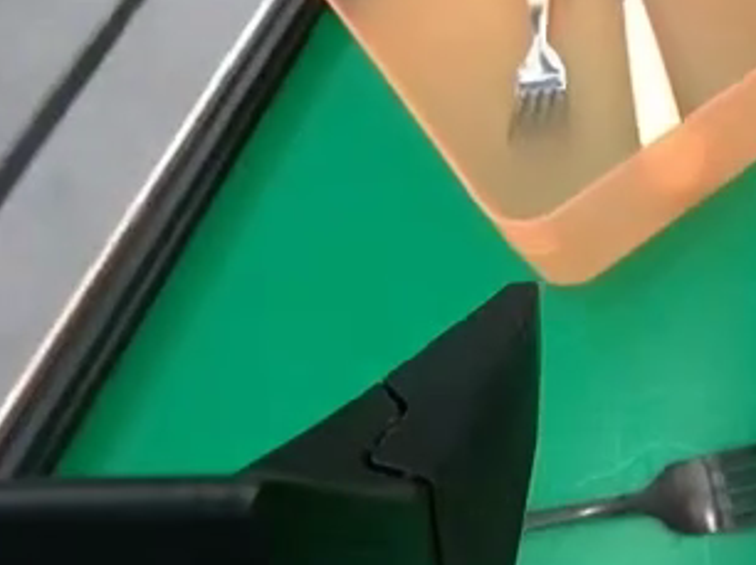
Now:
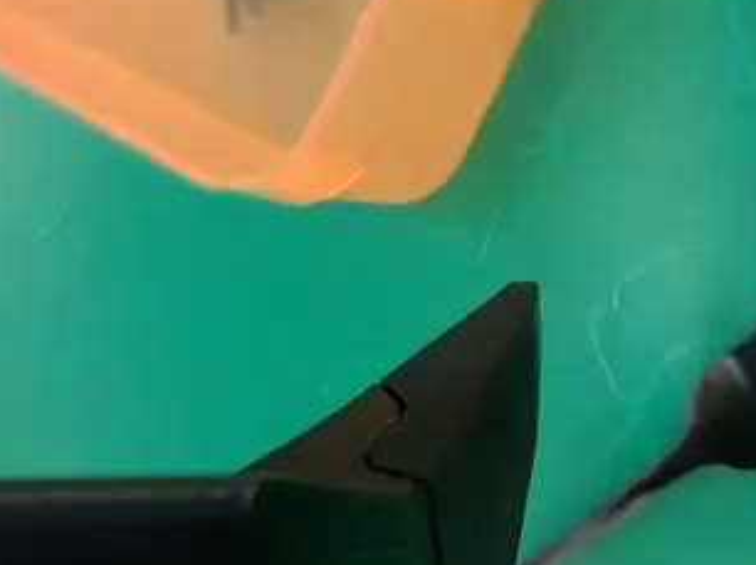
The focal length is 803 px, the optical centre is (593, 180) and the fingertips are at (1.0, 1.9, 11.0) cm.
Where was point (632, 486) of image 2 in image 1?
[601, 506]
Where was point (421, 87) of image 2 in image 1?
[606, 226]
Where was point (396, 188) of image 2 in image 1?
[561, 272]
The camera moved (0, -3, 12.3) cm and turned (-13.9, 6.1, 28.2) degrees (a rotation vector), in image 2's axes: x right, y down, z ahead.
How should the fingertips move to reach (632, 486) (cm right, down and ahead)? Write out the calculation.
Same point in image 1: (601, 506)
Lens distortion: small
Corrected for the turn = (601, 506) rotated by (13.9, -6.1, -28.2) degrees = (619, 283)
Parallax in y = 283 − 486 = -203 px
Pixels from centre = 283 − 180 = 103 px
Depth = (focal length × move down − pixels from centre × move ahead) ÷ parallax = (803 × (-3) − 103 × 12.3) ÷ (-203) = (-2409 − 1266.9) ÷ (-203) = -3675.9 ÷ (-203) = 18.1 cm
Right of the camera = (x − centre x) × depth ÷ focal length = (632 − 593) × 18.1 ÷ 803 = 0.9 cm
Down from the camera = (y − centre y) × depth ÷ focal length = (486 − 180) × 18.1 ÷ 803 = 6.9 cm
From the fingertips = (right, down, depth) − fingertips = (0.9, 6.9, 18.1) − (1.0, 1.9, 11.0) = (-0.1, 5.0, 7.1) cm
Is that point where the fingertips would close? no
